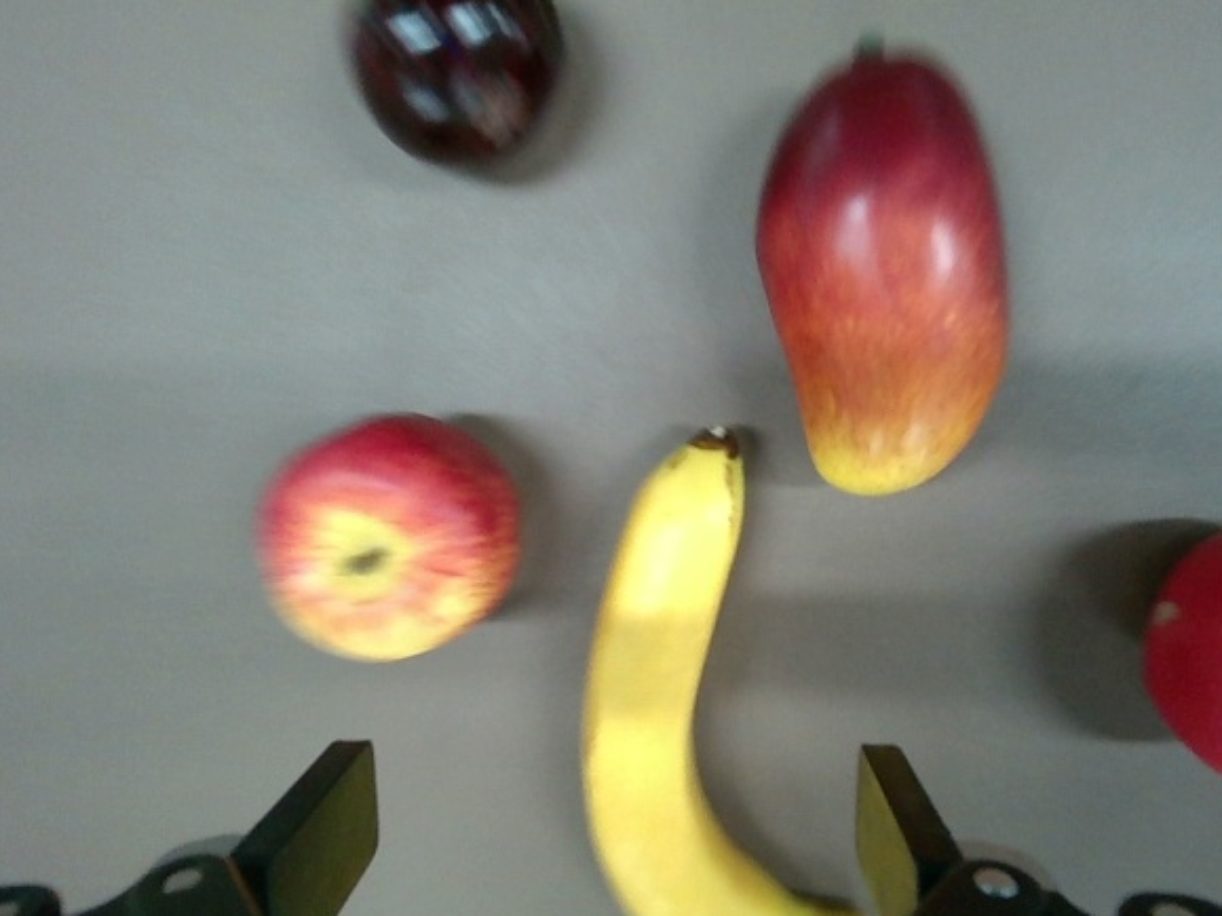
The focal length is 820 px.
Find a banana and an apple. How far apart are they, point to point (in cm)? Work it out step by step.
Banana: at (655, 701), depth ≈ 25.7 cm
Apple: at (385, 537), depth ≈ 22.5 cm
Gap across the image ≈ 9.1 cm
Depth gap = 25.7 − 22.5 = 3.2 cm
Straight-line distance = √(gap across the image² + depth gap²) = √(9.1² + 3.2²) = 9.6 cm
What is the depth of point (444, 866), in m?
0.310
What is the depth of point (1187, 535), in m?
0.266
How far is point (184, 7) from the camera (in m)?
0.269
